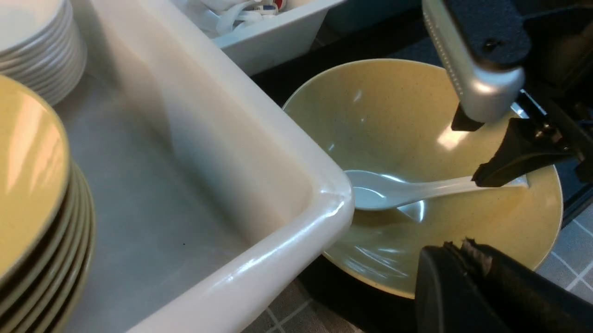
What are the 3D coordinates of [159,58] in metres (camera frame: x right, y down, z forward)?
(-0.105, -0.086, 0.318)

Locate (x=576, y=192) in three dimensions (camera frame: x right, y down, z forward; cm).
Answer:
(27.4, 2.1, 41.4)

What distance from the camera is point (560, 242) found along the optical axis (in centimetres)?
39.0

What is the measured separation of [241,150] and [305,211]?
0.260ft

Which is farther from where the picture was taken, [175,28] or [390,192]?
[390,192]

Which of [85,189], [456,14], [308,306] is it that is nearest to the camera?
[456,14]

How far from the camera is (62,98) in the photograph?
0.394 meters

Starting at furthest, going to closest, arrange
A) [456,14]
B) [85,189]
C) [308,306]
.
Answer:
[308,306] > [85,189] > [456,14]

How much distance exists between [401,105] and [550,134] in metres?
0.168

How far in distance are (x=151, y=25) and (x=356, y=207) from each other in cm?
21.9

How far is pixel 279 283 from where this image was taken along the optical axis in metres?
0.199

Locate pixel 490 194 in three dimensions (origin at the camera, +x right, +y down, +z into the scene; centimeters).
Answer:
(16.3, 1.9, 35.7)

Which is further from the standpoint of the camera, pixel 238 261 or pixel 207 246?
pixel 207 246

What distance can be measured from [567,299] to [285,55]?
43.2 centimetres

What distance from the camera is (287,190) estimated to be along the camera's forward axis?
255 millimetres

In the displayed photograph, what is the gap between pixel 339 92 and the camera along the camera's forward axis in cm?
37.4

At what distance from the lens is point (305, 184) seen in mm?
238

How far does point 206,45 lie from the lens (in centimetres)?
28.7

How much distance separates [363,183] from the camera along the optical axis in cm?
39.3

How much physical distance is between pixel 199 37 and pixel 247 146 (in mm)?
87

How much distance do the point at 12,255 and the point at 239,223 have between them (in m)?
0.179

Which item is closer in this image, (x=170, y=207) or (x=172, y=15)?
(x=172, y=15)

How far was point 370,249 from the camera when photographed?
36.0cm
